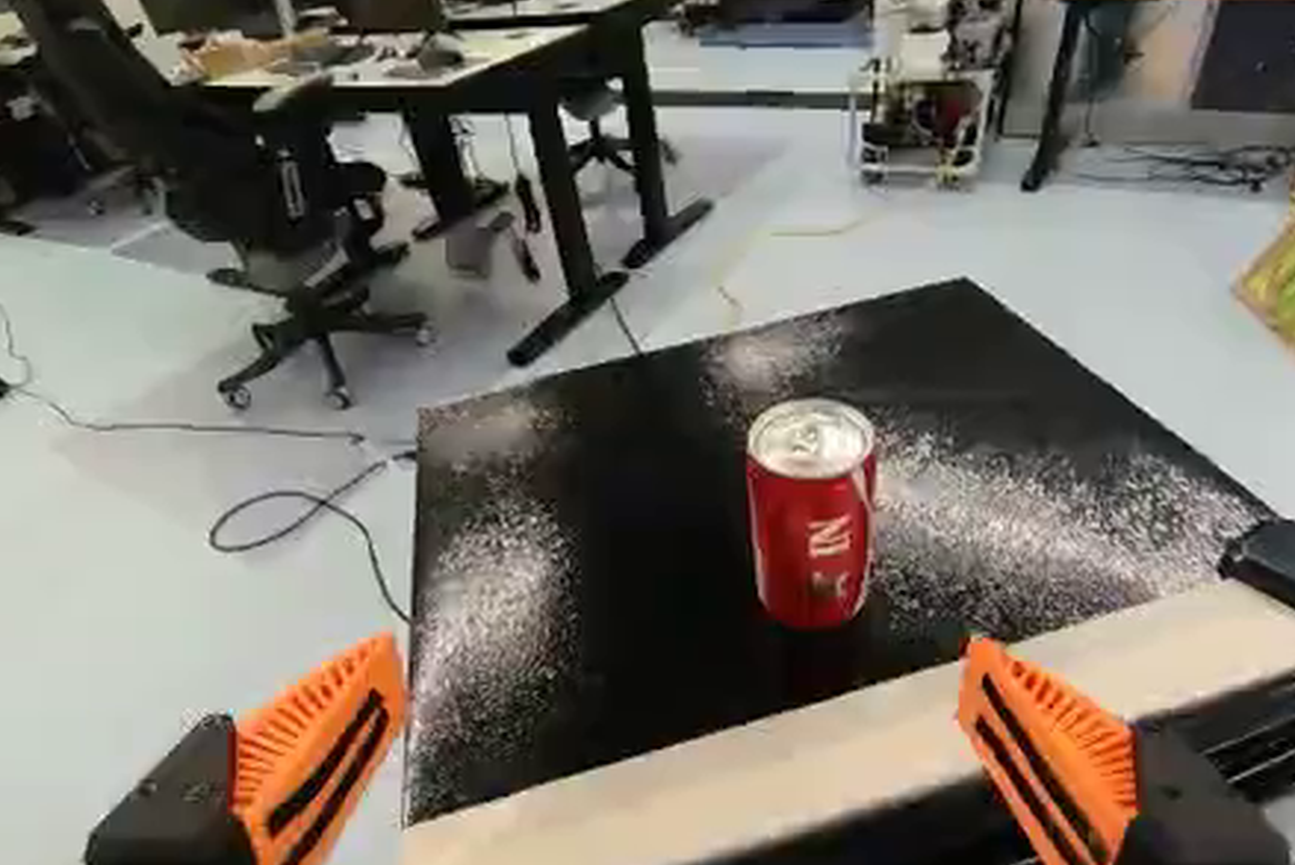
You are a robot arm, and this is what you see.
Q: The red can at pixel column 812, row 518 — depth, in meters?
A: approx. 0.308 meters
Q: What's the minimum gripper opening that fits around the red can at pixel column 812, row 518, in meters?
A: approx. 0.055 meters
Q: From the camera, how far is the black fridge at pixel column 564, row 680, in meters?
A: approx. 0.358 meters
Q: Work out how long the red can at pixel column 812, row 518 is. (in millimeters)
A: approx. 115 millimeters
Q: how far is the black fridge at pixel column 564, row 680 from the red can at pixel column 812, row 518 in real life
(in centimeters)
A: approx. 15.1 centimeters
